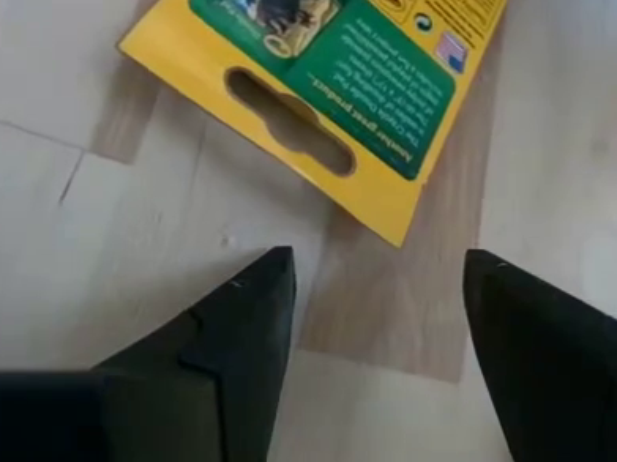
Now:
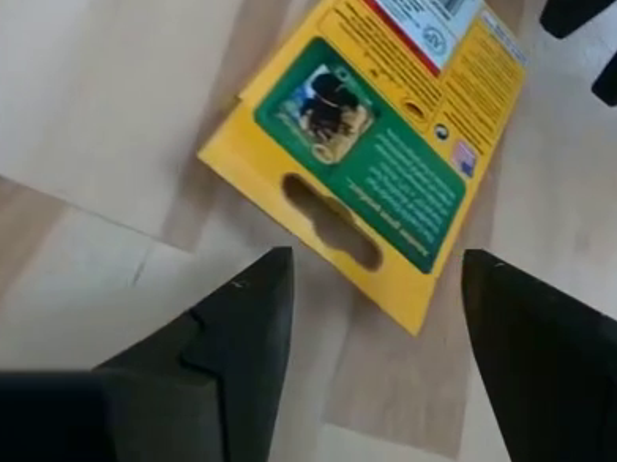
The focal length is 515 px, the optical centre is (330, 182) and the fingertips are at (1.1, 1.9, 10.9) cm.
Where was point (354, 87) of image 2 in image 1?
out of view
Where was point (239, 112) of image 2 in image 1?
out of view
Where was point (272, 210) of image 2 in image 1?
[217, 110]
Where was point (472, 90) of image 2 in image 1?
out of view
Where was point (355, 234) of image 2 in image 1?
[322, 136]
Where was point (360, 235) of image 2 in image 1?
[328, 137]
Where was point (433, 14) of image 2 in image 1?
out of view
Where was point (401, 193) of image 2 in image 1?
[377, 91]
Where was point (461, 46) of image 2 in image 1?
out of view
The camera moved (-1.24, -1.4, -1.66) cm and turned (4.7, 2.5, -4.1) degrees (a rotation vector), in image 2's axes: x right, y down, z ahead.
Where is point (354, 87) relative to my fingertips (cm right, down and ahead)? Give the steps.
In image 1: out of view, so can't triangulate
Depth ~ 13.8 cm
Right of the camera = (x - centre x) * depth / focal length = (354 - 330) * 13.8 / 515 = 0.6 cm
Down from the camera = (y - centre y) * depth / focal length = (87 - 182) * 13.8 / 515 = -2.5 cm
Offset = (right, down, depth) - fingertips = (0.6, -2.5, 13.8) - (1.1, 1.9, 10.9) = (-0.5, -4.4, 2.9) cm
Would the fingertips close on that exact spot? no
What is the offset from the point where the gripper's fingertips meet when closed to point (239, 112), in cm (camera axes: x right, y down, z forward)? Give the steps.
In image 1: out of view, so can't triangulate
Depth ~ 11.7 cm
Right of the camera = (x - centre x) * depth / focal length = (239 - 330) * 11.7 / 515 = -2.1 cm
Down from the camera = (y - centre y) * depth / focal length = (112 - 182) * 11.7 / 515 = -1.6 cm
Offset = (right, down, depth) - fingertips = (-2.1, -1.6, 11.7) - (1.1, 1.9, 10.9) = (-3.2, -3.5, 0.8) cm
Would the fingertips close on that exact spot? no
